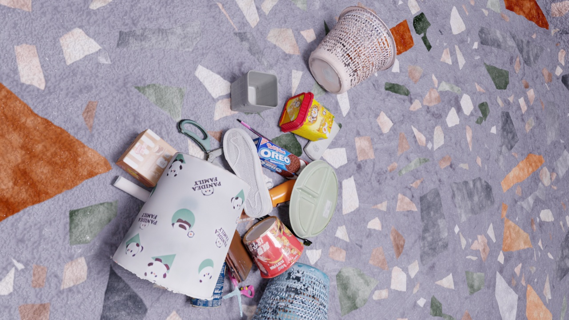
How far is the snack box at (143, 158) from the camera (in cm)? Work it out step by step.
Edges: (161, 138), (132, 176)
Actual span parallel to the image plane ~ 10.9 cm
Apparent span = sqrt((161 - 132)**2 + (176 - 138)**2) = 48 px
Focal length ~ 410 px
Distance = focal length * actual span / apparent span = 410 * 10.9 / 48 = 93.1 cm
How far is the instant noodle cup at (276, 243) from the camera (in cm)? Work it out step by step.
Edges: (258, 222), (284, 271)
Actual span parallel to the image plane ~ 14.6 cm
Apparent span = sqrt((284 - 258)**2 + (271 - 222)**2) = 55 px
Distance = focal length * actual span / apparent span = 410 * 14.6 / 55 = 108.8 cm
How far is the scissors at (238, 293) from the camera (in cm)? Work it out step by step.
Edges: (230, 268), (241, 317)
Actual span parallel to the image plane ~ 12.8 cm
Apparent span = sqrt((241 - 230)**2 + (317 - 268)**2) = 50 px
Distance = focal length * actual span / apparent span = 410 * 12.8 / 50 = 105.0 cm
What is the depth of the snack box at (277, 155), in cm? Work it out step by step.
Edges: (253, 140), (304, 167)
Actual span parallel to the image plane ~ 16.3 cm
Apparent span = sqrt((304 - 253)**2 + (167 - 140)**2) = 58 px
Distance = focal length * actual span / apparent span = 410 * 16.3 / 58 = 115.2 cm
